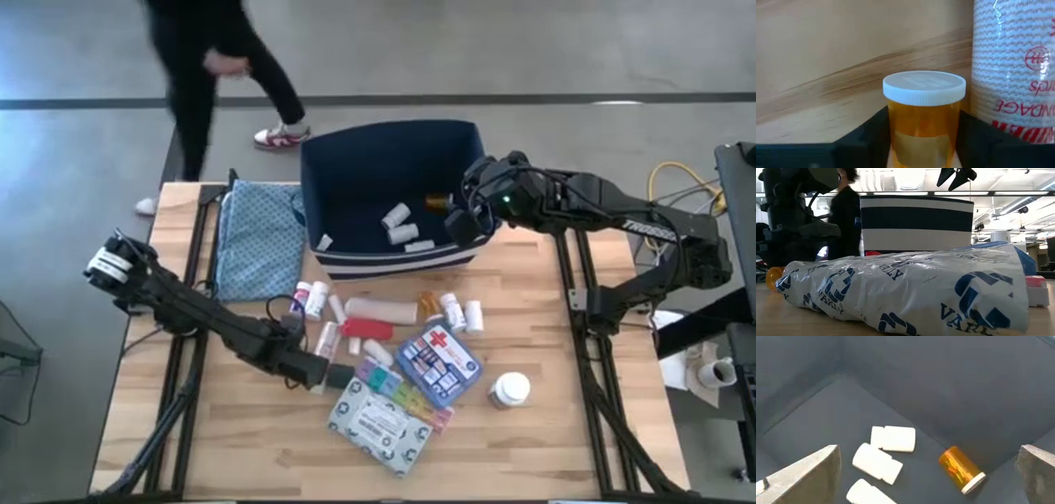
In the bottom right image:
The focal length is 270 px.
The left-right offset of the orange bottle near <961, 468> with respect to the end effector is 67 mm to the right.
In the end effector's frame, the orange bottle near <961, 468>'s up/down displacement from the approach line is 168 mm down.
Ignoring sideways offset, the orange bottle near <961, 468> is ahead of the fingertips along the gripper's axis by 264 mm.
